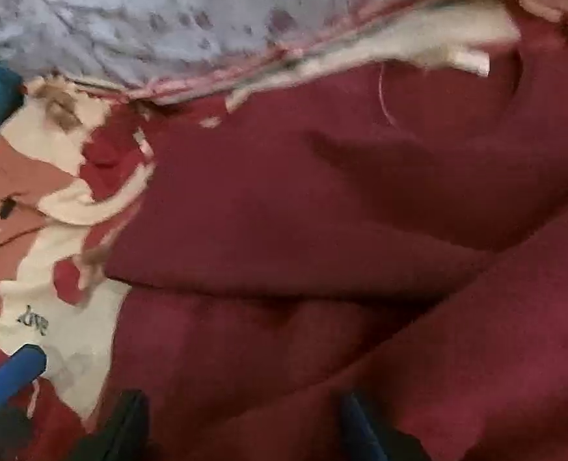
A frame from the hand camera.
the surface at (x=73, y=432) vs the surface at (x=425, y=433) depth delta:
12 cm.
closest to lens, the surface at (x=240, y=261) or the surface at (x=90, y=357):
The surface at (x=240, y=261).
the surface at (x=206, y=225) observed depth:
25 cm.
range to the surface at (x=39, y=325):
35 cm.
